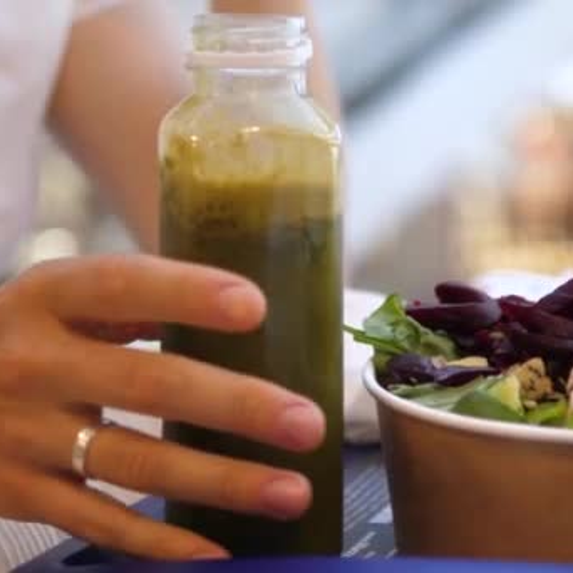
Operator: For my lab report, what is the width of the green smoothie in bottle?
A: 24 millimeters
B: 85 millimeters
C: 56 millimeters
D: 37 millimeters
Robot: C
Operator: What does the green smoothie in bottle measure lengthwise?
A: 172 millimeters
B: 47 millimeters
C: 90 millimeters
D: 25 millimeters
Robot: A
